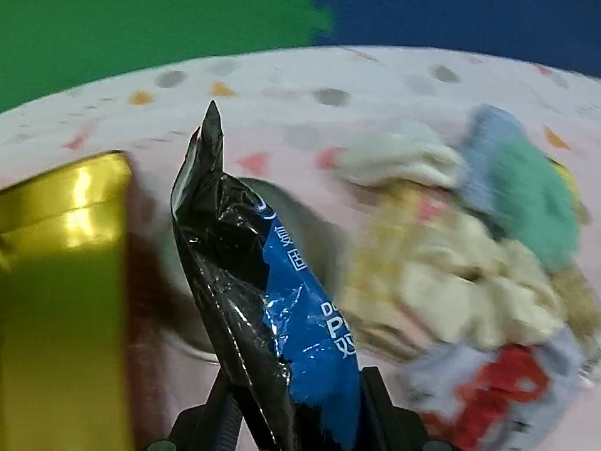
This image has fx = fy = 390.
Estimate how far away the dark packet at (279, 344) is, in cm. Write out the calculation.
True size ≈ 3.6 cm
Opposite edges: (222, 370), (342, 316)
Apparent size = √((342 - 222)² + (370 - 316)²) = 132 px
Depth = focal length × true size / apparent size = 390 × 3.6 / 132 = 10.6 cm
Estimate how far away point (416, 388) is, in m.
0.190
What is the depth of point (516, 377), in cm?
18.8
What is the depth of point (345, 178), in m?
0.286
